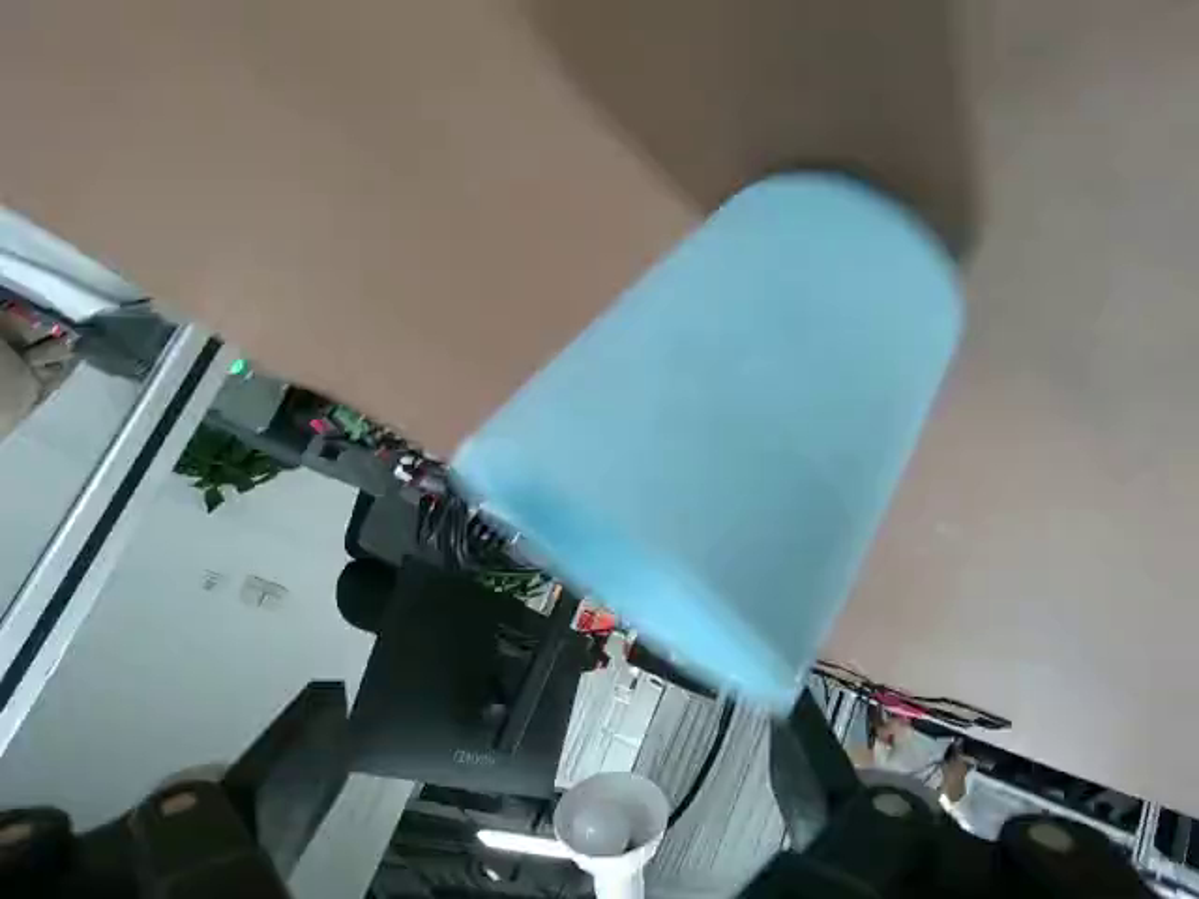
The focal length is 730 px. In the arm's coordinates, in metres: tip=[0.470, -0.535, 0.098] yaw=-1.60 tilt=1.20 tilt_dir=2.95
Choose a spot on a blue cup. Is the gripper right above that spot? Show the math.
Blue cup: pixel (722, 431)
Spot straight below the gripper: (744, 272)
Offset right in the picture ~ 0.008 m (measured in the arm's xy plane; from this camera angle, the point appears left of the landing spot)
Offset up in the picture ~ 0.056 m (measured in the arm's xy plane; from this camera angle, the point appears below the landing spot)
Picture right, in the arm's axes = (cos(yaw), sin(yaw)) = (cos(-1.60), sin(-1.60)) = (-0.029, -1.000)
Picture up, in the arm's axes = (-sin(yaw), cos(yaw)) = (1.000, -0.029)
Move = offset right * picture right + offset up * picture up = 0.008 * (-0.029, -1.000) + 0.056 * (1.000, -0.029) = (0.056, -0.010) m
New position = tip + move = (0.470, -0.535) + (0.056, -0.010) = (0.526, -0.545) m
Length of the move = sqrt(0.056**2 + (-0.010)**2) = 0.057 m
Lined up (within 0.02 m)? 0.057 >= 0.02, so no
